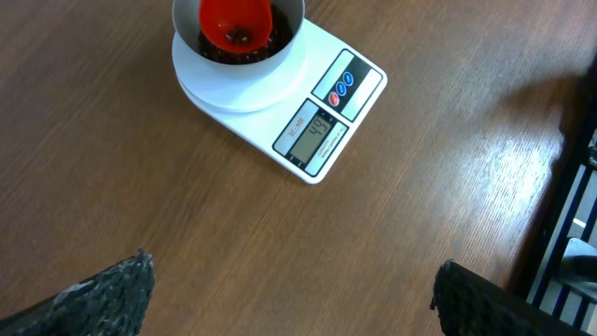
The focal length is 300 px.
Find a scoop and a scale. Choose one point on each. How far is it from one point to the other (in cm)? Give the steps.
Scoop: at (227, 15), depth ≈ 24.6 cm
Scale: at (295, 107), depth ≈ 32.1 cm
Offset in the image plane ≈ 8.2 cm
Depth offset = 32.1 - 24.6 = 7.5 cm
Total distance = √(offset in the image plane² + depth offset²) = √(8.2² + 7.5²) = 11.1 cm
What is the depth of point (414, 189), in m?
0.328
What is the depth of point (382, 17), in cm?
37.4
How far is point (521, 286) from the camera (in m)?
0.303
